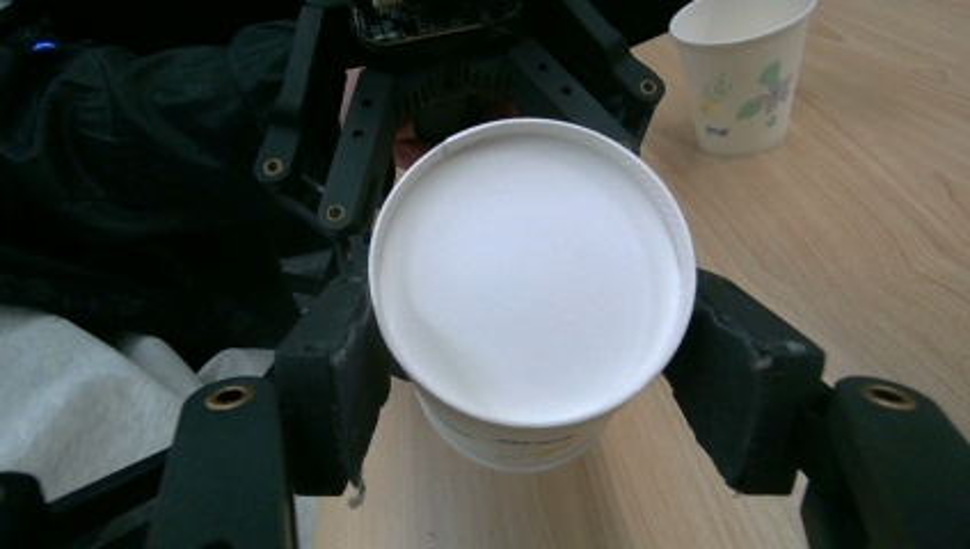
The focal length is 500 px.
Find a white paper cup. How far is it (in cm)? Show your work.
Position in the image: (534, 273)
Edges: (417, 391), (640, 161)
Apparent size = √((640 − 417)² + (391 − 161)²) = 320 px
Real size ≈ 5.5 cm
Distance from the camera = focal length × real size ÷ apparent size = 500 × 5.5 ÷ 320 = 8.6 cm
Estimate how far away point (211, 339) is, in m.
0.371
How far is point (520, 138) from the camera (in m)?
0.091
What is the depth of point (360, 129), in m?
0.146
